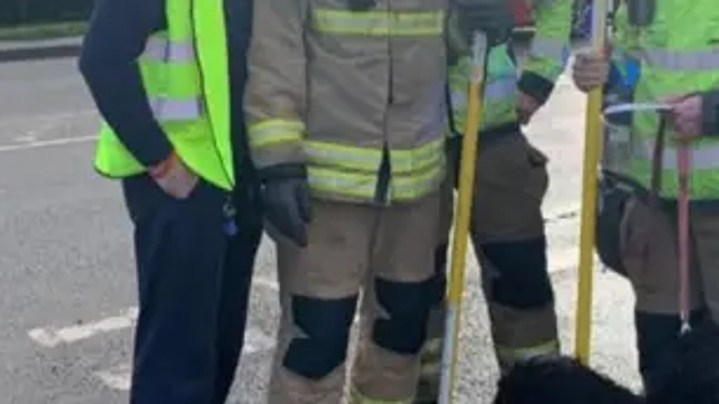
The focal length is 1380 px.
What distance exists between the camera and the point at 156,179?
352 centimetres

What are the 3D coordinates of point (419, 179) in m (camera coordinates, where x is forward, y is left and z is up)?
(3.79, -0.16, 0.06)

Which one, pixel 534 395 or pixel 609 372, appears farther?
pixel 609 372

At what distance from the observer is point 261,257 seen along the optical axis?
7068mm

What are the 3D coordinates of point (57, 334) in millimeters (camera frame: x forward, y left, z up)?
(5744, 1246, -548)

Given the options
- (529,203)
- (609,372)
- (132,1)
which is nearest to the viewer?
(132,1)

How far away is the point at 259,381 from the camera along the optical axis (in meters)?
5.22

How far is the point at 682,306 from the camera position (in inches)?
149

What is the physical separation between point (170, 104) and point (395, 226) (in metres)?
0.75

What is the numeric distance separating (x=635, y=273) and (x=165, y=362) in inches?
53.4

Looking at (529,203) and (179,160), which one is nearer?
(179,160)

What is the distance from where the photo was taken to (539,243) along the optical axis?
441 cm

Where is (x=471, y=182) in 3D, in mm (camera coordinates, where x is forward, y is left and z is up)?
(3952, -320, 57)

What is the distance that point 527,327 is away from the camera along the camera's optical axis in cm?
441

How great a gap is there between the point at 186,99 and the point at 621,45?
50.3 inches

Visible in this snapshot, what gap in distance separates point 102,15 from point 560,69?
156 centimetres

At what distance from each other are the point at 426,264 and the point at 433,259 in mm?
71

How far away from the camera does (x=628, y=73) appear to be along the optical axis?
3890 millimetres

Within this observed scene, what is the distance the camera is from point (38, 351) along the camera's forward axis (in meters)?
5.55

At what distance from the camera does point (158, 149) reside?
3.45m

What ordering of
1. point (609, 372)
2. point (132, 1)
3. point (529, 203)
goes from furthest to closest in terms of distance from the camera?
1. point (609, 372)
2. point (529, 203)
3. point (132, 1)

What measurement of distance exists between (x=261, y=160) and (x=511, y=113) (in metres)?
1.09
